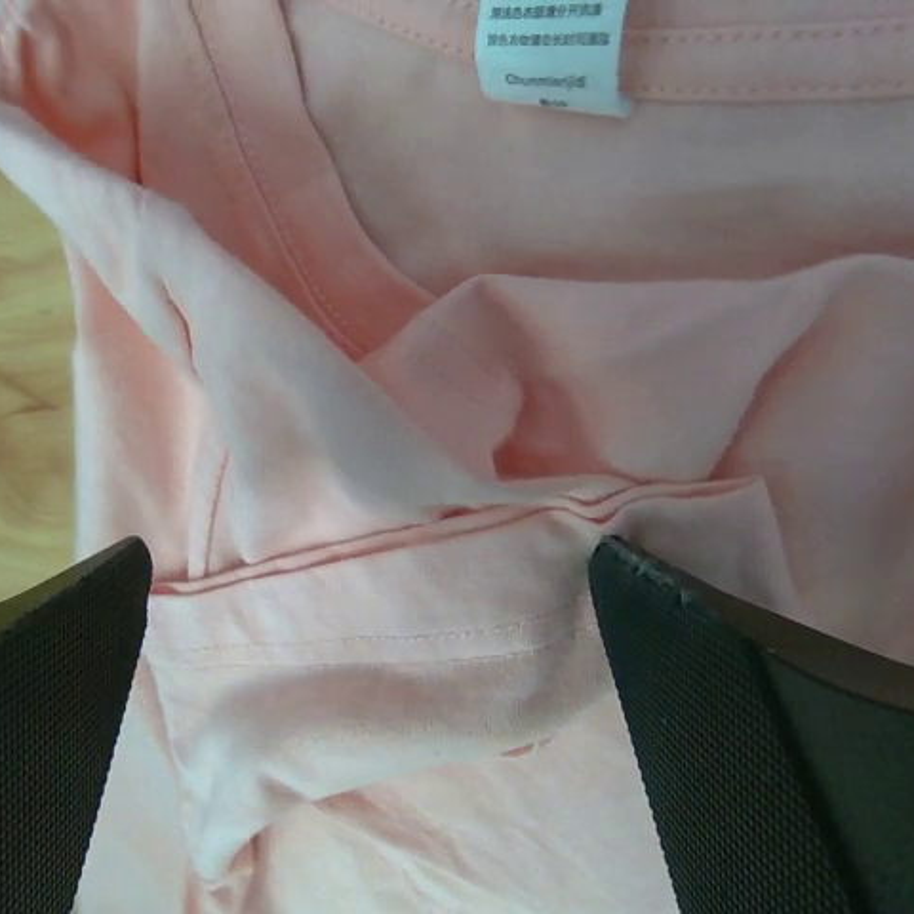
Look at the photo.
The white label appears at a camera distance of 124 millimetres.
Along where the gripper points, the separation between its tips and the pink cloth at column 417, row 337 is 31 millimetres.
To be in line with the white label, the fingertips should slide 30 millimetres to the right.
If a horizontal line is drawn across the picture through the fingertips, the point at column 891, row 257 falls above it.
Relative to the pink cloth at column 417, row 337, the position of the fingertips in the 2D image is lower.
